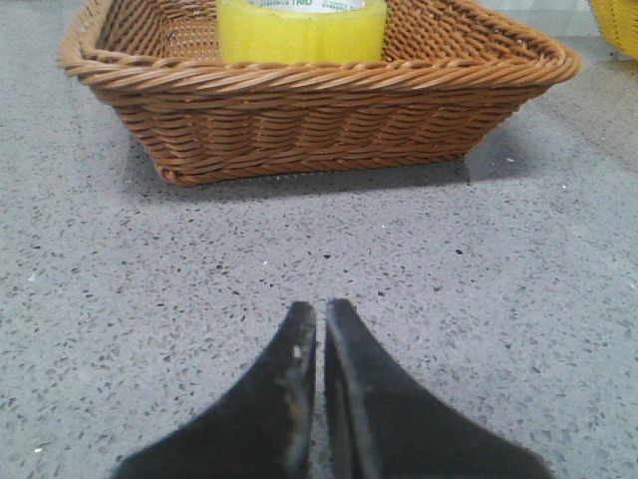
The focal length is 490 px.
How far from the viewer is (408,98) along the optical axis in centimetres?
22.2

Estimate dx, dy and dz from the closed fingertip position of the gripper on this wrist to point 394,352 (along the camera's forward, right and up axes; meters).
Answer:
(0.054, 0.026, -0.013)

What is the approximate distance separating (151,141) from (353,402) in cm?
18.3

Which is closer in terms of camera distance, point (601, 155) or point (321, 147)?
point (321, 147)

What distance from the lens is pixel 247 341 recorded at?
169 mm

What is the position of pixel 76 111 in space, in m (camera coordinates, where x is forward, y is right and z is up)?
(0.309, -0.152, 0.067)

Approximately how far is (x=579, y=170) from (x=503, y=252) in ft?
0.36

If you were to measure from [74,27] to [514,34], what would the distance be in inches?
9.00

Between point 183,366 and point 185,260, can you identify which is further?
point 185,260

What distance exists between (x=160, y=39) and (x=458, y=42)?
0.759 feet

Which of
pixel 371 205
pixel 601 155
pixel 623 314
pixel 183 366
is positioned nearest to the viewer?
pixel 183 366

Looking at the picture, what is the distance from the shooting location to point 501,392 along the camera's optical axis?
0.16 m

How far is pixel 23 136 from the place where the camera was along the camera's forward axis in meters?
0.28

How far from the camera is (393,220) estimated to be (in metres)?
0.23

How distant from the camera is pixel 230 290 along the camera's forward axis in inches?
7.43

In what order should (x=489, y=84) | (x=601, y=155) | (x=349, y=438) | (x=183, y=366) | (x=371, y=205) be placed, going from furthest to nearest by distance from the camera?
(x=601, y=155) → (x=371, y=205) → (x=489, y=84) → (x=183, y=366) → (x=349, y=438)

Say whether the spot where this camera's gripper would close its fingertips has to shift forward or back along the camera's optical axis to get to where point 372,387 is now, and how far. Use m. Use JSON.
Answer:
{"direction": "back", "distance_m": 0.042}

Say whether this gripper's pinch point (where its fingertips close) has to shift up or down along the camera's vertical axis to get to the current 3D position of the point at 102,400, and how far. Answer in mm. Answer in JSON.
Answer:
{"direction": "down", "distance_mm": 21}

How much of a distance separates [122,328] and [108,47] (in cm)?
15.9

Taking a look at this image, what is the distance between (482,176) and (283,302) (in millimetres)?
150

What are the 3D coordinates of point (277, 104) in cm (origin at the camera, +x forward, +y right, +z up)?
(21.0, -1.8, 4.9)

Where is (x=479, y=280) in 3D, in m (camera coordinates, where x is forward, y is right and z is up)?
(0.203, 0.066, -0.025)

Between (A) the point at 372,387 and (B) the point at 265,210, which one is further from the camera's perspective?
(B) the point at 265,210

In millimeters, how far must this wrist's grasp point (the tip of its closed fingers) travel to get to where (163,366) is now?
67

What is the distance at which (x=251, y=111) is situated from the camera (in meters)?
0.21

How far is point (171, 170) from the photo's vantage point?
24.0 cm

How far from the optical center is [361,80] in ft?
0.67
